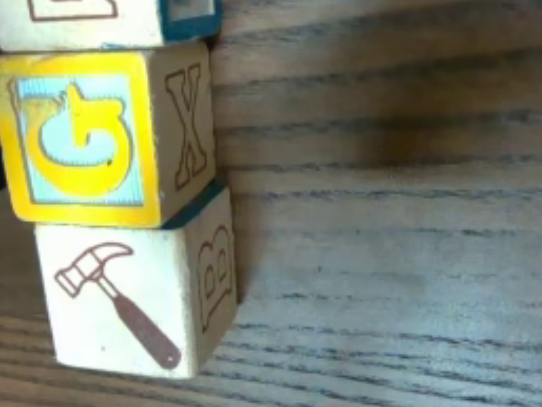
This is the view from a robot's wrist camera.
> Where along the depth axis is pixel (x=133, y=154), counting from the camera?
Close to 11.4 cm.
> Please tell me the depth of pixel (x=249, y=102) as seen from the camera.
It's about 13.8 cm away.
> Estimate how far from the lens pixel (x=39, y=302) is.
I'd estimate 16.7 cm.
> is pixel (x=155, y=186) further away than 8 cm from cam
Yes.
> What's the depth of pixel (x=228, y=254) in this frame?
I'd say 14.4 cm.
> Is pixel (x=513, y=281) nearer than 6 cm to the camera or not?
No.
